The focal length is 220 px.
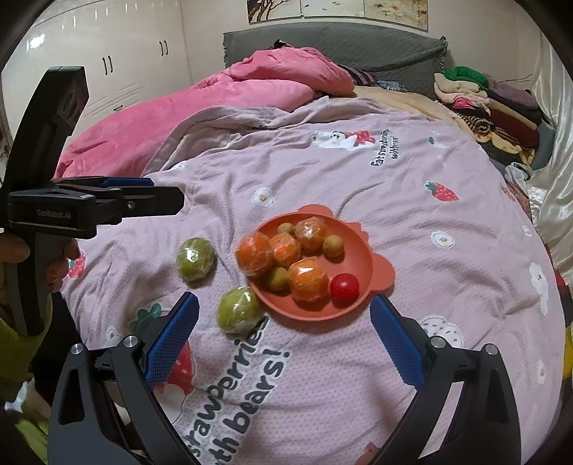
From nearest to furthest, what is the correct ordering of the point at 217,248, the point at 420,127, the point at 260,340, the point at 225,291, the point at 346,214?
the point at 260,340, the point at 225,291, the point at 217,248, the point at 346,214, the point at 420,127

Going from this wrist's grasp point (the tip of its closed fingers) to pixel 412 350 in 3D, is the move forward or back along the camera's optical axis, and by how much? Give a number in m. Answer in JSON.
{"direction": "back", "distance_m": 0.063}

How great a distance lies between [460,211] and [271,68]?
0.862 metres

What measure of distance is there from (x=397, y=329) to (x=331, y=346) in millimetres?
116

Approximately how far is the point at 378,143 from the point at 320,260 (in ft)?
1.248

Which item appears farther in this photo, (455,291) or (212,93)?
(212,93)

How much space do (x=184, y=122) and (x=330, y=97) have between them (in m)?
0.770

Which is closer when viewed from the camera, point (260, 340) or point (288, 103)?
point (260, 340)

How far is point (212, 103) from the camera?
0.474 metres

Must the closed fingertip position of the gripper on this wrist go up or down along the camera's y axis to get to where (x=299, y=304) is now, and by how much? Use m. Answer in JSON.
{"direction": "down", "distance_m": 0.033}

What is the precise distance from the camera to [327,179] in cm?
34.7

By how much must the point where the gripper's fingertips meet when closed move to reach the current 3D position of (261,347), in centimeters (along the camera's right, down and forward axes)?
(-2.2, 6.9, 5.9)

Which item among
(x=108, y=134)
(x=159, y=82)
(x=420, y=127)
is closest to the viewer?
(x=108, y=134)

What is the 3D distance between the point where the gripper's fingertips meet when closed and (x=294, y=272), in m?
0.077

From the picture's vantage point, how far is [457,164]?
0.394 metres

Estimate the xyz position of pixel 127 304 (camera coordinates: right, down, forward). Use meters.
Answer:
(-0.198, 0.088, 0.217)

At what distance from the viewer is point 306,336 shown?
190 millimetres

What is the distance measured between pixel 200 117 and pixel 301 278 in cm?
43.0

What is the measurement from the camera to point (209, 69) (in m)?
1.928

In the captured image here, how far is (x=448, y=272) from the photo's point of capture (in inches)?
8.02

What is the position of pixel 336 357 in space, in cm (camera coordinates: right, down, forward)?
(4.7, 11.0, 17.3)

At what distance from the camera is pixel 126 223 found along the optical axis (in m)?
0.312

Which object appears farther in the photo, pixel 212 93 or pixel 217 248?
pixel 212 93

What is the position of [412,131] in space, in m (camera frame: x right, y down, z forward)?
(0.386, -0.314, 0.527)

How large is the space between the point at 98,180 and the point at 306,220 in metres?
0.236

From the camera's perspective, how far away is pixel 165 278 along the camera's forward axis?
0.791 ft

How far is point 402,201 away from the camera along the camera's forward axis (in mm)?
295
